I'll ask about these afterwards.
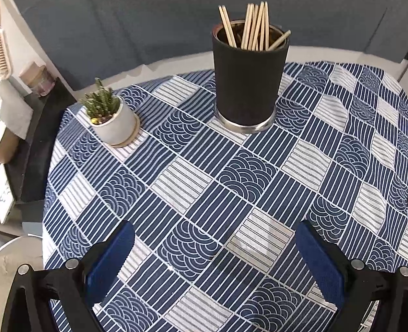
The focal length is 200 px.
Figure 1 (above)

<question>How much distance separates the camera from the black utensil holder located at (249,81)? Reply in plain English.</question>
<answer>0.245 m, roughly.</answer>
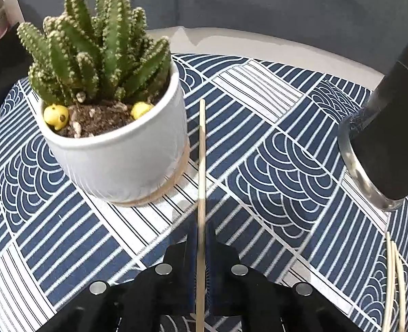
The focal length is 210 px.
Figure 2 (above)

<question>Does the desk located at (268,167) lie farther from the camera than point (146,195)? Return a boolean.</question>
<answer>true</answer>
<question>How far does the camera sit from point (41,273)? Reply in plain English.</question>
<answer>That's 0.098 m.</answer>
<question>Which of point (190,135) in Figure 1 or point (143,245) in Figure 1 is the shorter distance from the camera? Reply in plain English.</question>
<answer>It's point (143,245) in Figure 1.</answer>
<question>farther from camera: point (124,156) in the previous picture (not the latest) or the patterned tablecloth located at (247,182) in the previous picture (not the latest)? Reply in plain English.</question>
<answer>My answer is point (124,156) in the previous picture (not the latest).</answer>
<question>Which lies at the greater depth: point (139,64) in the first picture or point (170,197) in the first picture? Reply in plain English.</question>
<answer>point (139,64) in the first picture</answer>
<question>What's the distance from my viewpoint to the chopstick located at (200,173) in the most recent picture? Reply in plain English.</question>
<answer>About 0.145 m.</answer>
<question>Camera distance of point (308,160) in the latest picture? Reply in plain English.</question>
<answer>It's 0.160 m away.</answer>
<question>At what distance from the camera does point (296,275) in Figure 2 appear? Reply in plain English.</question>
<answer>About 0.117 m.</answer>
